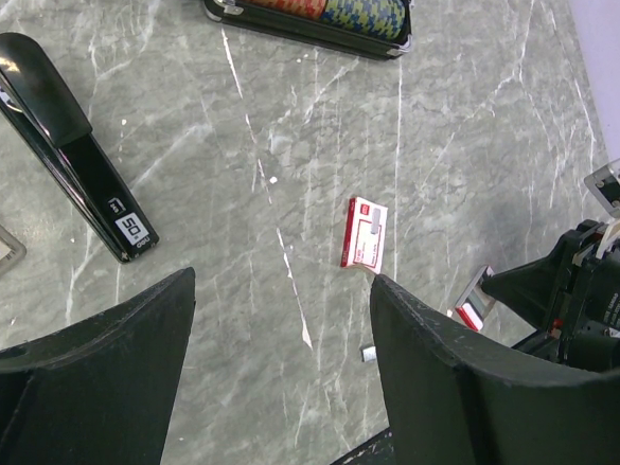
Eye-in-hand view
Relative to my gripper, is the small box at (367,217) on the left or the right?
right

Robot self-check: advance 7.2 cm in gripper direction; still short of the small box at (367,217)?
Yes

